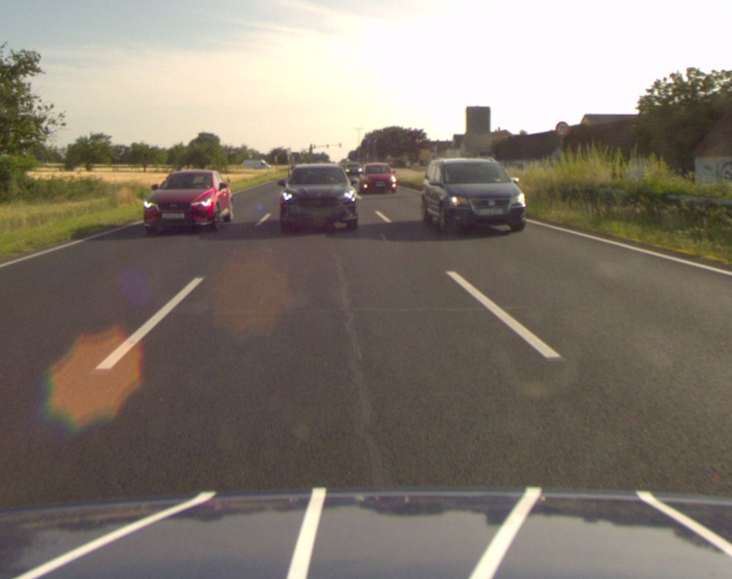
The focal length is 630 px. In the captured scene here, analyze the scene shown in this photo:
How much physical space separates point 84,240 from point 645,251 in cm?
1218

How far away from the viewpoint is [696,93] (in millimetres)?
50034

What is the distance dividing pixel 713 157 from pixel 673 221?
129 feet

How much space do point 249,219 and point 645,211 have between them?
35.7 feet

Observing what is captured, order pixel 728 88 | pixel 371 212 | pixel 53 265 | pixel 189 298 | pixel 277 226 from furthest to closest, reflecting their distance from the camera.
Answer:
pixel 728 88
pixel 371 212
pixel 277 226
pixel 53 265
pixel 189 298

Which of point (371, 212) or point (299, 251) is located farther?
point (371, 212)

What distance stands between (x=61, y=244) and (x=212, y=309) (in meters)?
8.07

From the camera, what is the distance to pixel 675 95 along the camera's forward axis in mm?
50225

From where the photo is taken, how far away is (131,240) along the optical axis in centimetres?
1475

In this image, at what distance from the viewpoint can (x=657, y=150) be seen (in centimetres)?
5244

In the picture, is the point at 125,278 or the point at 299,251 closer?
the point at 125,278

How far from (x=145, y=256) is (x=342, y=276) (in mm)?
4777

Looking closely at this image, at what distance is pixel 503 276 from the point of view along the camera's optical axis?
30.8 feet

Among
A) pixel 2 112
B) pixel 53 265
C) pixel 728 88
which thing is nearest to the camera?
pixel 53 265

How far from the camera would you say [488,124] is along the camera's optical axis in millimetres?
31492

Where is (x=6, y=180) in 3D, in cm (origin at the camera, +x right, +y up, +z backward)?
(-1910, 566, -3162)

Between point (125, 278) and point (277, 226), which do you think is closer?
point (125, 278)

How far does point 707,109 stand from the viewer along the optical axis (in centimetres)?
5020

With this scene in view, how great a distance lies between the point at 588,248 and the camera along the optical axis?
40.2 ft

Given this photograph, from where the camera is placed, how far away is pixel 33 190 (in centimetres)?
3115

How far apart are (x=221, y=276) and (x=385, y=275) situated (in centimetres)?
252

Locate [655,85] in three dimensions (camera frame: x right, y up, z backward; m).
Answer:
(23.87, 17.04, -52.38)

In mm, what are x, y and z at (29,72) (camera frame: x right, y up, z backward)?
(-19605, 12387, -33736)
